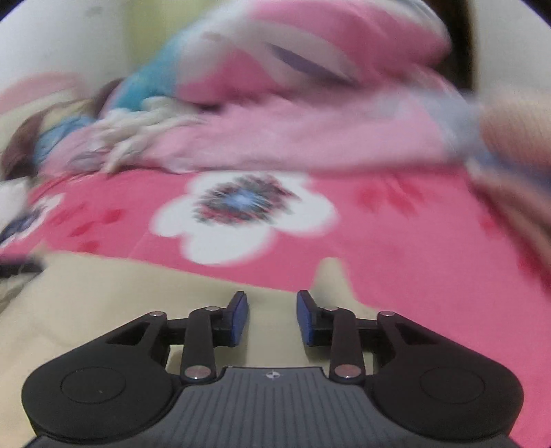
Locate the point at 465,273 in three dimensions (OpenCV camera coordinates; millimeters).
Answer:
(178, 34, 187)

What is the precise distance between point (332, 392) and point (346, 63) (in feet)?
1.771

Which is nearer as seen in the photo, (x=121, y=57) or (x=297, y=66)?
(x=297, y=66)

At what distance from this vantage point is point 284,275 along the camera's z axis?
227 millimetres

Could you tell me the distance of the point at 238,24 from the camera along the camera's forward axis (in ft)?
1.331

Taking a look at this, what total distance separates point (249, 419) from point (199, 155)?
464 mm

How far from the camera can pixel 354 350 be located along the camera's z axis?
0.222 feet

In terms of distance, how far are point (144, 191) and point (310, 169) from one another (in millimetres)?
303

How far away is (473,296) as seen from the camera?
0.164m

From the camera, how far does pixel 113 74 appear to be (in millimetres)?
1453

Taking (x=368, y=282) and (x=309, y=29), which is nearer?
(x=368, y=282)

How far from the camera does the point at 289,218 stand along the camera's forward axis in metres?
0.300

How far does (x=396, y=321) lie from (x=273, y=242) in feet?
0.626

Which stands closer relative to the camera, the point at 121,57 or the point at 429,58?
the point at 429,58

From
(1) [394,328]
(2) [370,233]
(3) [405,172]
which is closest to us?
(1) [394,328]

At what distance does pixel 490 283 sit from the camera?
169 millimetres

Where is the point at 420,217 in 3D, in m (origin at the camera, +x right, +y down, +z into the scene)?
(0.172, -0.021, 0.264)

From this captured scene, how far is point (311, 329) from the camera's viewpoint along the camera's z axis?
0.092 metres

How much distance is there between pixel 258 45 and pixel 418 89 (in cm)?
36.3

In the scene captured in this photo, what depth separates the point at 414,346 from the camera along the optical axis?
6.3cm

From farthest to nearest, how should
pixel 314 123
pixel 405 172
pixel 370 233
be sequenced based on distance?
pixel 314 123, pixel 405 172, pixel 370 233

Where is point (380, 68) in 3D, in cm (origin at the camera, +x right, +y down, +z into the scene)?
(22.7, -35.1, 42.2)

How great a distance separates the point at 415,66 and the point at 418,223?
0.475 m
